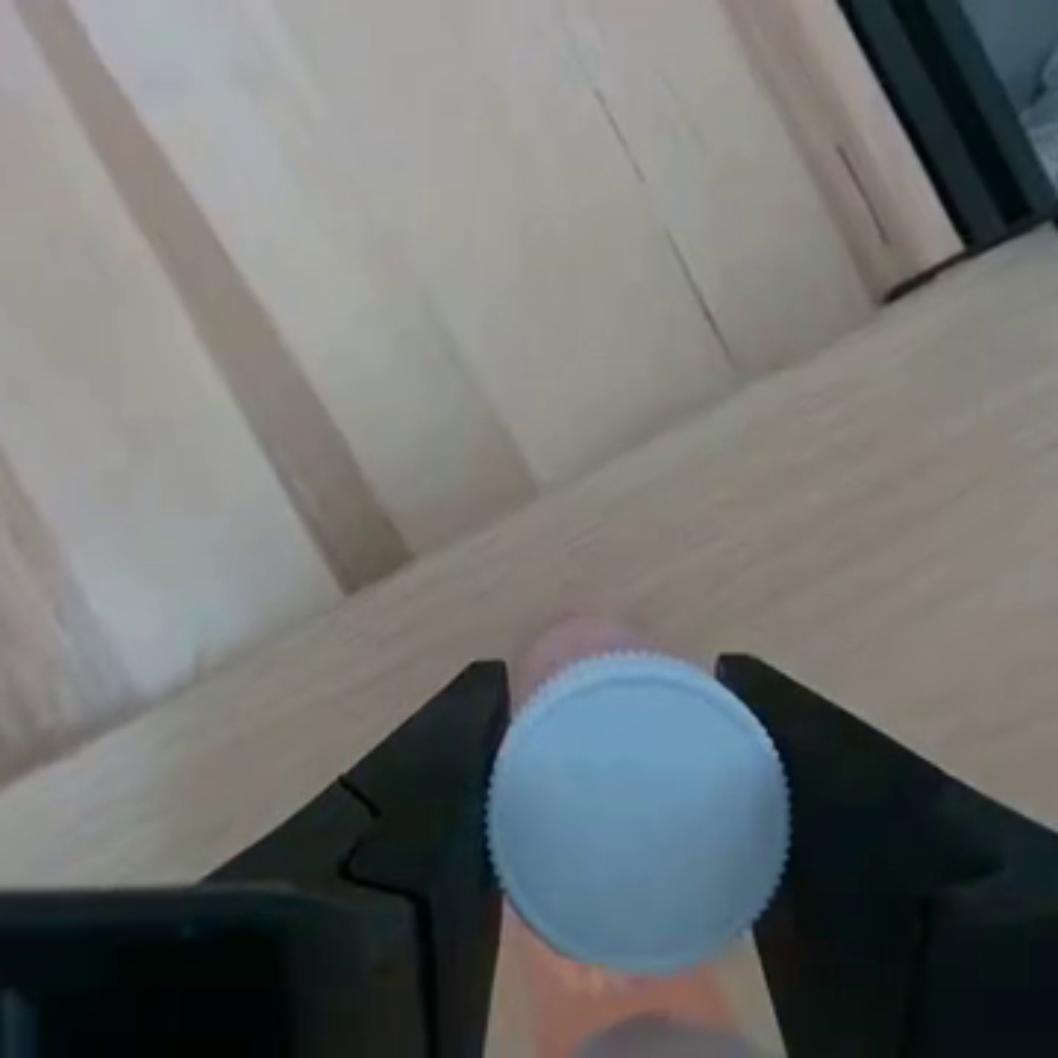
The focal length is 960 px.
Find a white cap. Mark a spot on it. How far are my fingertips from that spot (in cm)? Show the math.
Where the fingertips would meet: at (609, 704), depth ≈ 11.0 cm
White cap: at (639, 812), depth ≈ 7.8 cm
Forward = object depth - fingertip depth = 7.8 - 11.0 = -3.2 cm
Right of the fingertips ≈ 0.0 cm
Down from the fingertips ≈ 0.3 cm
Distance = sqrt(forward^2 + right^2 + down^2) = sqrt((-3.2)^2 + 0.0^2 + 0.3^2) = 3.2 cm
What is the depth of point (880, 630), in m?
0.14
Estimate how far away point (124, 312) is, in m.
0.18
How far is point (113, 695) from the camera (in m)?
0.18
